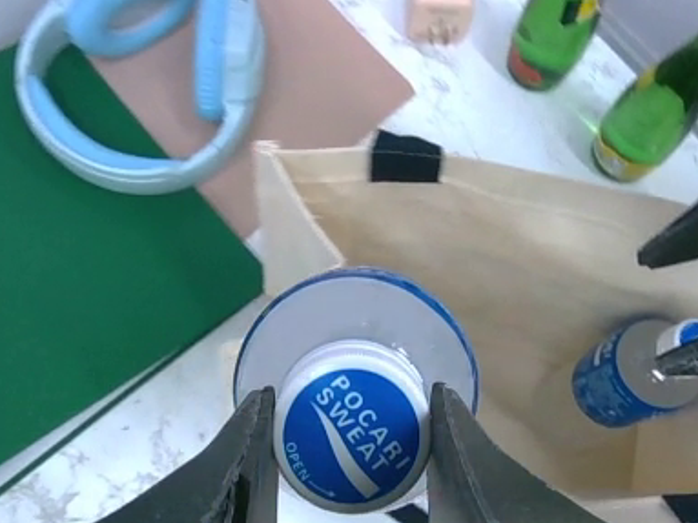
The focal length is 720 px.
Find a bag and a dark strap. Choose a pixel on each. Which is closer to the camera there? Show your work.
Bag: pixel (527, 254), depth ≈ 44.3 cm
Dark strap: pixel (401, 159), depth ≈ 36.7 cm
Compare the depths: 36.7 < 44.3
Closer: dark strap
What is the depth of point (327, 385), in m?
0.13
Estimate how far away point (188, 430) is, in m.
0.56
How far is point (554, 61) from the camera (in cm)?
64.9
